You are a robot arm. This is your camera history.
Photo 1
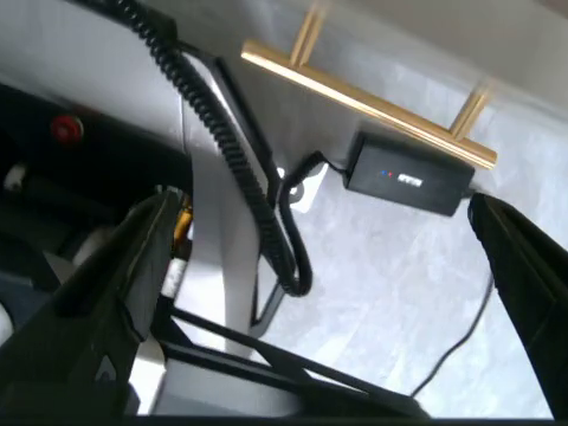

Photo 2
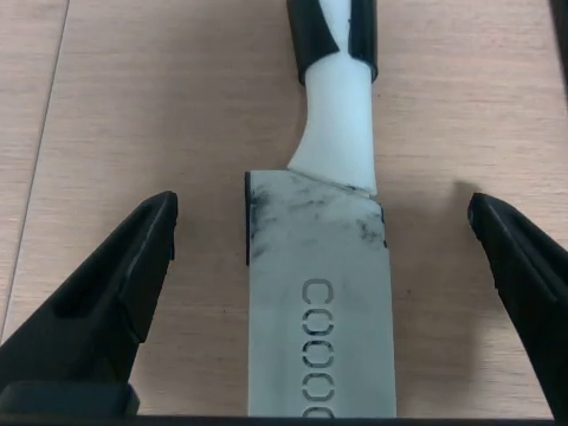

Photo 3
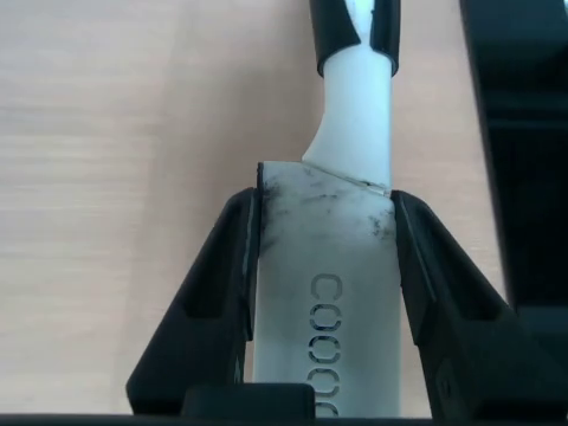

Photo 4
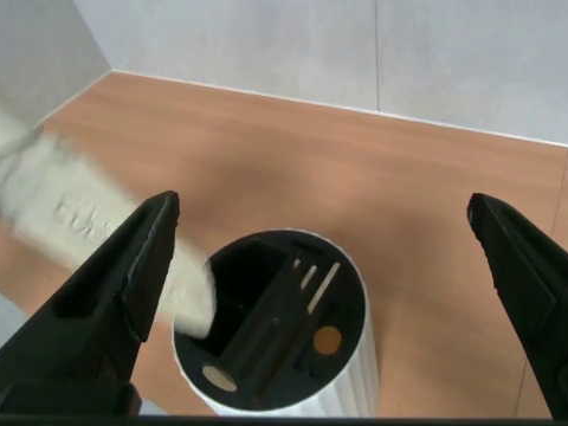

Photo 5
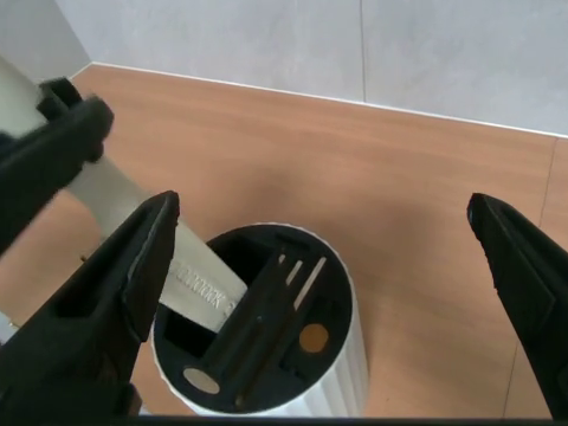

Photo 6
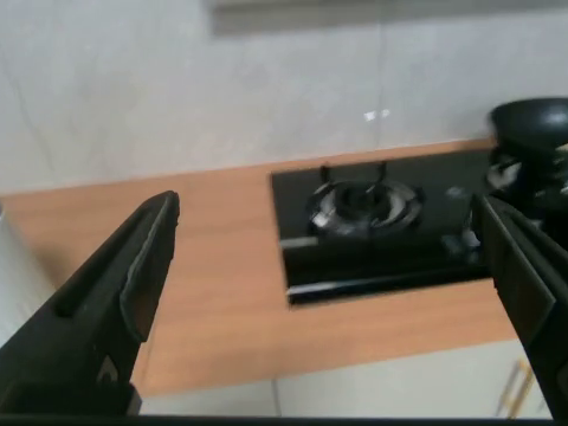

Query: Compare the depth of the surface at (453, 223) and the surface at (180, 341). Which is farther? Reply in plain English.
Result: Of the surface at (453, 223) and the surface at (180, 341), the one sitting further away is the surface at (453, 223).
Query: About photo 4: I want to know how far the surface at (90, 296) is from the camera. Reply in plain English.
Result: Relative to the camera, the surface at (90, 296) sits at a depth of 8.3 cm.
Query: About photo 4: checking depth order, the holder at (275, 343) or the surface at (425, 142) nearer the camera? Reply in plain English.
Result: Comparing the holder at (275, 343) and the surface at (425, 142), the smaller distance from the camera belongs to the holder at (275, 343).
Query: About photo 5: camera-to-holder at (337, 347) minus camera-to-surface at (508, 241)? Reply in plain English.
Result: Seen from the camera, the holder at (337, 347) lies further off than the surface at (508, 241) by about 15.3 cm.
